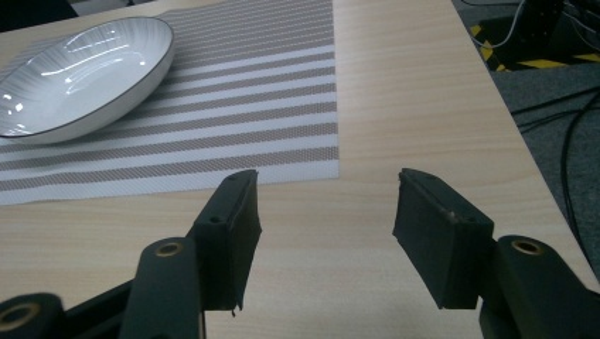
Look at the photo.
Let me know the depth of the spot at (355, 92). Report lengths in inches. ~9.4 in.
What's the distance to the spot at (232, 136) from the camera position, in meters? ~0.236 m.
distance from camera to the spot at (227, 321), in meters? ~0.154 m.
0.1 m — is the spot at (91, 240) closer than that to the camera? Nope.
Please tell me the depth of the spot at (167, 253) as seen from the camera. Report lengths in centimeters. ~6.7 cm.
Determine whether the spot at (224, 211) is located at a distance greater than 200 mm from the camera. Nope.
